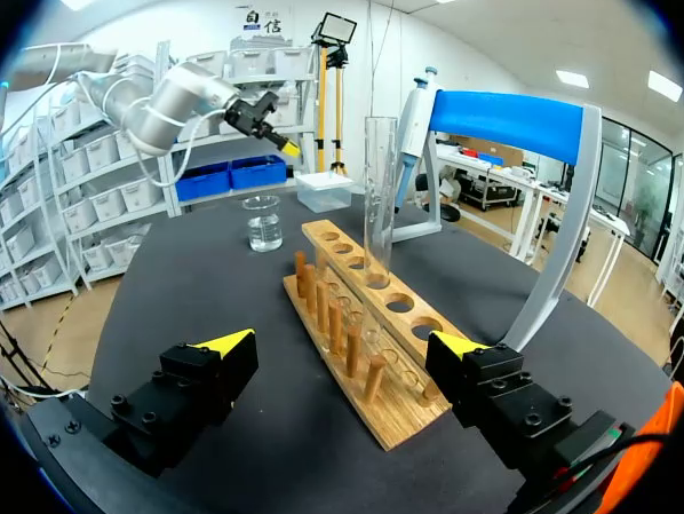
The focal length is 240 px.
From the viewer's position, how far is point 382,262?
17.5cm

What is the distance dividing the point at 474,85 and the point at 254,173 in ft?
11.683

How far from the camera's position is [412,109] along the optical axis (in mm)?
278

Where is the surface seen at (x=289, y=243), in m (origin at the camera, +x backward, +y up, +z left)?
(-0.428, 0.025, 0.094)

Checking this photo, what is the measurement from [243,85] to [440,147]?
1772 mm

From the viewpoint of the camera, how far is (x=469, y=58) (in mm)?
2362

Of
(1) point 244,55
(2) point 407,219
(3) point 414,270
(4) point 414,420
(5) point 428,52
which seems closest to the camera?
(4) point 414,420

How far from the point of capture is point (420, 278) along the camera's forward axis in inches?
13.14

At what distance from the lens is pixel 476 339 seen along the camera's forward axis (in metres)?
0.231

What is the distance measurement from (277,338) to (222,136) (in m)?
1.621

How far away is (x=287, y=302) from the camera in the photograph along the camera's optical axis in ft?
0.963

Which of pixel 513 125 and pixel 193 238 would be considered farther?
pixel 193 238

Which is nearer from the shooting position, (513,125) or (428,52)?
(513,125)

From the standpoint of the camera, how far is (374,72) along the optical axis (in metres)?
2.042

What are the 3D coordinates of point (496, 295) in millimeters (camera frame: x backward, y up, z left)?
(-291, -57, -221)

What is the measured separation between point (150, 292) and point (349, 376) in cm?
32.9

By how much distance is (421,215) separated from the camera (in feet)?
1.783

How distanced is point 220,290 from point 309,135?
2113mm

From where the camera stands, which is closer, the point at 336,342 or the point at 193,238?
the point at 336,342

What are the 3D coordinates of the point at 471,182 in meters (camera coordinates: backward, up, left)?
(-2.807, 0.990, -1.751)

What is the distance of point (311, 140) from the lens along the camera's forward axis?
2.091 meters

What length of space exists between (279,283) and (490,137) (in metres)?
0.331

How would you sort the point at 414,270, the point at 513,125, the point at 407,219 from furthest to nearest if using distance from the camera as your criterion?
the point at 407,219
the point at 414,270
the point at 513,125
